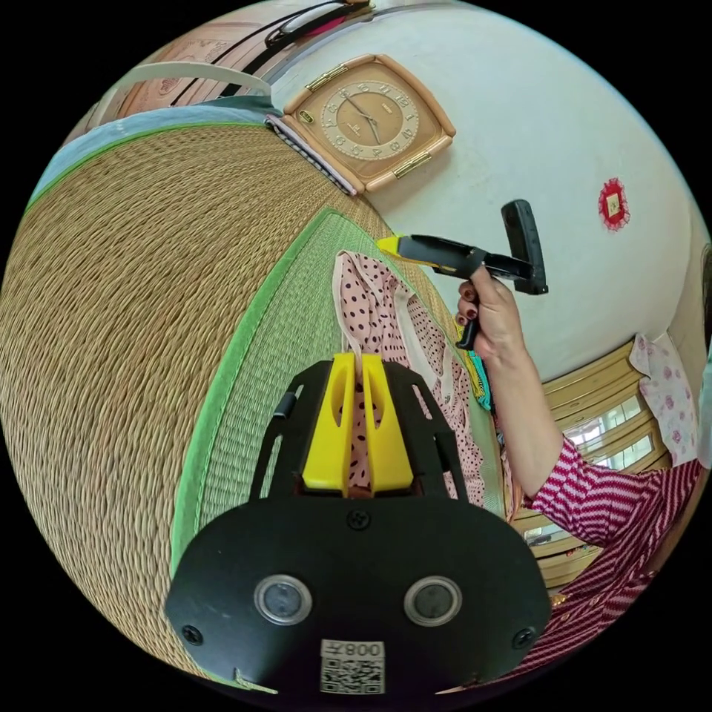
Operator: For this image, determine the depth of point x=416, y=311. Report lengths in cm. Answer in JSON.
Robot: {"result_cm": 51.5}
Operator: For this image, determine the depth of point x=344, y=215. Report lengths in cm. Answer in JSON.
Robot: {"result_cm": 39.2}
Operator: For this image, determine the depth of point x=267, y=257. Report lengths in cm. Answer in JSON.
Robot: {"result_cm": 18.4}
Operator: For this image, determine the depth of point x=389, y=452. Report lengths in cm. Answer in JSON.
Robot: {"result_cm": 7.0}
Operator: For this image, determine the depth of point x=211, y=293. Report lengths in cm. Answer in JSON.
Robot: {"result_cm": 12.8}
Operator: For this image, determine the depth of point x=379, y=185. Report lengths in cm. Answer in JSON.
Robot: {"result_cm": 48.4}
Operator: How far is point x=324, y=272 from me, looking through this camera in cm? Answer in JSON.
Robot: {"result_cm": 25.9}
